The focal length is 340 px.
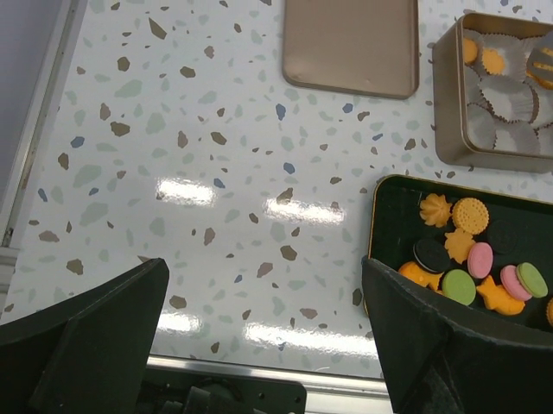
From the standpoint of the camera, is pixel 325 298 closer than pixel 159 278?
No

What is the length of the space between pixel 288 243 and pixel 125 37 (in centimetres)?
31.8

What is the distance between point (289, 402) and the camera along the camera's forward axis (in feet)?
1.209

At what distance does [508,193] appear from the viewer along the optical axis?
45.5cm

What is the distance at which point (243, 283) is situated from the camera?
0.383m

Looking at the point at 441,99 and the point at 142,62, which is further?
the point at 441,99

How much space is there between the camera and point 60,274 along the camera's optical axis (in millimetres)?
356

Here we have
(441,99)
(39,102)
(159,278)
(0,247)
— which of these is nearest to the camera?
(159,278)

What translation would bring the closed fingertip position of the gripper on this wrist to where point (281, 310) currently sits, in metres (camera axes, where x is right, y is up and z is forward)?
(0.007, -0.092, 0.237)

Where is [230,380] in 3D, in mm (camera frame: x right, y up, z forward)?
(-55, -182, 356)

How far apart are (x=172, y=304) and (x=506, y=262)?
1.376 feet

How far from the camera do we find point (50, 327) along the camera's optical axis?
0.248 feet

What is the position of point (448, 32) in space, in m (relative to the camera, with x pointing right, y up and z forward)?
(0.217, 0.233, 0.436)

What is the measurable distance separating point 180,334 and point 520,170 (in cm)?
48.3

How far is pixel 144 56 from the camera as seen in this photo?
1.327 ft

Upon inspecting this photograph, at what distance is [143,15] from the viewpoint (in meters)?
0.411

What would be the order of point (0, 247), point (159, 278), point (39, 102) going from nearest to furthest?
point (159, 278) → point (0, 247) → point (39, 102)

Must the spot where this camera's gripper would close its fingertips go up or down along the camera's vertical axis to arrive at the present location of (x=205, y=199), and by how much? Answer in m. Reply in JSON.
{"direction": "up", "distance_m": 0.036}

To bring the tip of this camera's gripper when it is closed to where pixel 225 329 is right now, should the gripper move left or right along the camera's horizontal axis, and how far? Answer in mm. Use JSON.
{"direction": "left", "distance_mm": 55}

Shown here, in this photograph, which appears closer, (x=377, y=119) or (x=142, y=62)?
(x=142, y=62)

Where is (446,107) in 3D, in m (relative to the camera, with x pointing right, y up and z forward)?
(0.211, 0.132, 0.429)

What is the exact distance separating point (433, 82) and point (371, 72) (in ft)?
0.299

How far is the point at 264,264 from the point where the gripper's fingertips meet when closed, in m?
0.245

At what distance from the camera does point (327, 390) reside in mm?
379

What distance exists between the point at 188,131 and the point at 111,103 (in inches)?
3.73

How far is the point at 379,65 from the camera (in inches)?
17.78

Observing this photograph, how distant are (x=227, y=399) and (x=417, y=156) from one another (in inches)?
14.13
